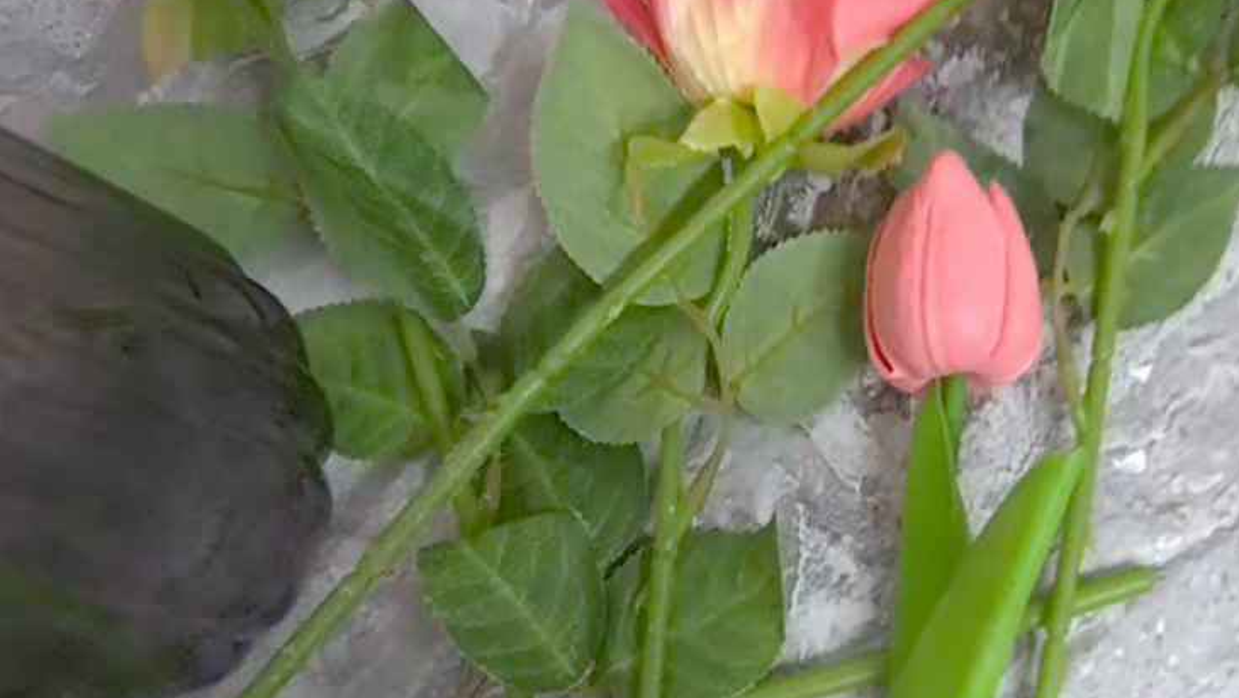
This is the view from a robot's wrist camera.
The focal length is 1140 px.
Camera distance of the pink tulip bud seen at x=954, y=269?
Roughly 8.7 inches.
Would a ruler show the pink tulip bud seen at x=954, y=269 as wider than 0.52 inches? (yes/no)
Yes.
